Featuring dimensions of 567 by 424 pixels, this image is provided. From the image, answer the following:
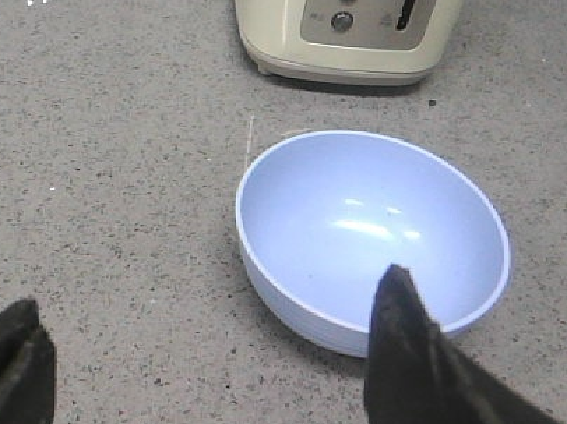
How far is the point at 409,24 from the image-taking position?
45.8 centimetres

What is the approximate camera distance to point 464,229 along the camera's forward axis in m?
0.368

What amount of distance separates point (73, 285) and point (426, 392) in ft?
0.930

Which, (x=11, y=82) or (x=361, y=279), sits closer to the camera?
(x=361, y=279)

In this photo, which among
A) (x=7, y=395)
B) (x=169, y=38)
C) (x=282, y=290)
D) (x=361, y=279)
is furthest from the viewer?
(x=169, y=38)

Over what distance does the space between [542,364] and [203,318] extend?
17.4 centimetres

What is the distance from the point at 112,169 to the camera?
41.2 centimetres

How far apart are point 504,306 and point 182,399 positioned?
0.186 m

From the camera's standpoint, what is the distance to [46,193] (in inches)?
15.36

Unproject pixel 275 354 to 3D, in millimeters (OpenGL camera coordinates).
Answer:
(-4, -71, -342)

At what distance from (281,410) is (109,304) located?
101 mm

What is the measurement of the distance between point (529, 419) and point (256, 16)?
16.55 inches

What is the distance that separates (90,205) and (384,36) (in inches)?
8.81

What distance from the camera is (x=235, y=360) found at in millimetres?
335

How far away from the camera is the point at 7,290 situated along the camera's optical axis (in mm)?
340

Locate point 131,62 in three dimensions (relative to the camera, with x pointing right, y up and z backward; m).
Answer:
(-0.111, 0.110, -0.492)

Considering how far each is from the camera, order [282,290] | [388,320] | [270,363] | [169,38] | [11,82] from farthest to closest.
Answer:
1. [169,38]
2. [11,82]
3. [270,363]
4. [282,290]
5. [388,320]

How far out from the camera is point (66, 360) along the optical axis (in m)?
0.319

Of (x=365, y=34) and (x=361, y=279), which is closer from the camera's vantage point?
(x=361, y=279)

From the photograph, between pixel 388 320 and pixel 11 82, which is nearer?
pixel 388 320

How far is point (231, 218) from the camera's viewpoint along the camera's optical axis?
402 mm

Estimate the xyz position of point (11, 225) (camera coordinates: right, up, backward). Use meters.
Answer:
(-0.151, -0.007, -0.370)

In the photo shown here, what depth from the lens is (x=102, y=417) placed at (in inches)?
11.94
